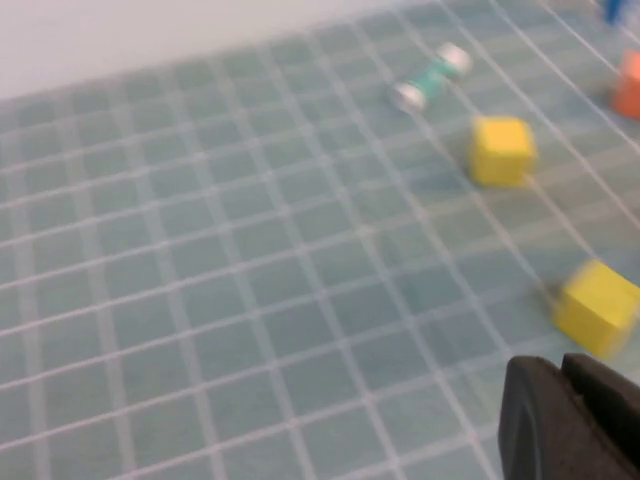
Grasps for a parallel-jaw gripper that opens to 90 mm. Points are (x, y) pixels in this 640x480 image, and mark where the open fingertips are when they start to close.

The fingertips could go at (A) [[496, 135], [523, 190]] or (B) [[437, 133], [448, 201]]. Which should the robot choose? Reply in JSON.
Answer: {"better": "A", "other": "misses"}

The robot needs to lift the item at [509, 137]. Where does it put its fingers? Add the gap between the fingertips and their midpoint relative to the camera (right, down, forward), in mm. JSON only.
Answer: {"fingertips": [[466, 129], [513, 202]], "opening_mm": 84, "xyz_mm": [129, -64, 475]}

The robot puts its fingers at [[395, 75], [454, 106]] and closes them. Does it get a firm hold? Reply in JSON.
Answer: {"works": true}

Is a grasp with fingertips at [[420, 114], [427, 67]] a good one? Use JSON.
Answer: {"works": false, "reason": "slips"}

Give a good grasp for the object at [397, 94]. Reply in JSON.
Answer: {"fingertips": [[382, 85], [469, 92]]}

